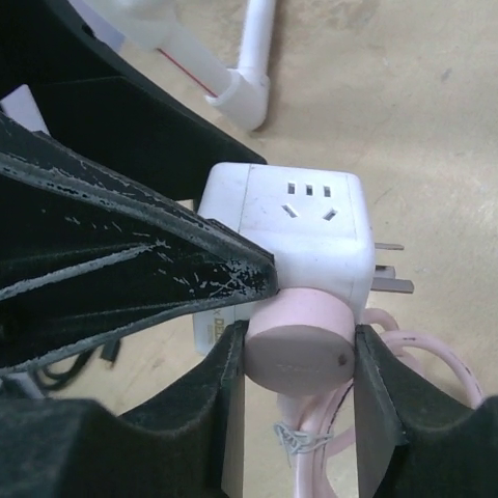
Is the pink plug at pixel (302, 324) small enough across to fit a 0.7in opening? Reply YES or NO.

NO.

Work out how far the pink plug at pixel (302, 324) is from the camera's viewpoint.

About 12.5cm.

